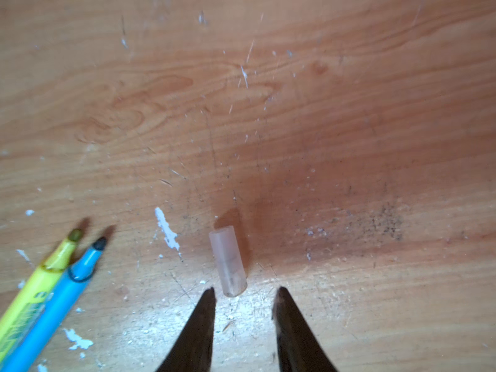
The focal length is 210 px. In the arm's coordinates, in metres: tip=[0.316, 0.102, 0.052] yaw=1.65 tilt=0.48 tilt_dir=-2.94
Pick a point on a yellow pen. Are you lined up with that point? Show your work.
Yellow pen: at (24, 310)
Spot straight below the gripper: (247, 266)
Error right in the image ≈ -0.132 m
Error up in the image ≈ -0.023 m
Image right, in the arm's axes = (cos(yaw), sin(yaw)) = (cos(1.65), sin(1.65)) = (-0.079, 0.997)
Image up, in the arm's axes = (-sin(yaw), cos(yaw)) = (-0.997, -0.079)
Move = error right * image right + error up * image up = -0.132 * (-0.079, 0.997) + (-0.023) * (-0.997, -0.079) = (0.033, -0.130) m
Goal = tip + move = (0.316, 0.102) + (0.033, -0.130) = (0.349, -0.028) m
Distance to move = sqrt(0.033^2 + (-0.130)^2) = 0.134 m
Lined up (within 0.02 m)? 0.134 >= 0.02, so no
